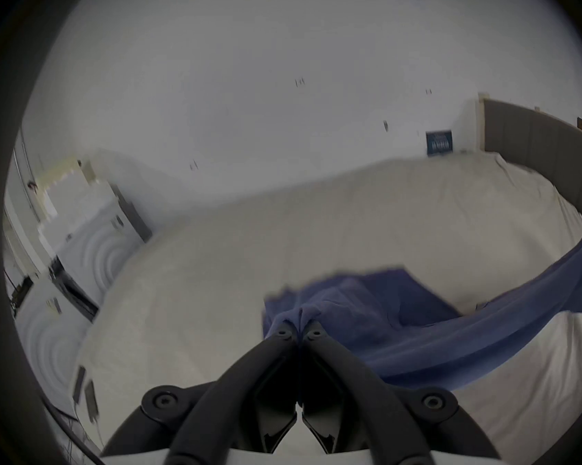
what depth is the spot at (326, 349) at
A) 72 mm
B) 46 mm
A)
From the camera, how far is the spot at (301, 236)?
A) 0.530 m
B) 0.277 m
A)
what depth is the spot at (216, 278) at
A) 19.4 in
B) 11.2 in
A)
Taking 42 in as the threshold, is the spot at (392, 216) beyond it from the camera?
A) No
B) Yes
A)
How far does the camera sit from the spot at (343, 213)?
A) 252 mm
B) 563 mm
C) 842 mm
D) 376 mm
B)
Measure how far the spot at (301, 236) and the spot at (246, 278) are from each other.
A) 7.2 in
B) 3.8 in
A)
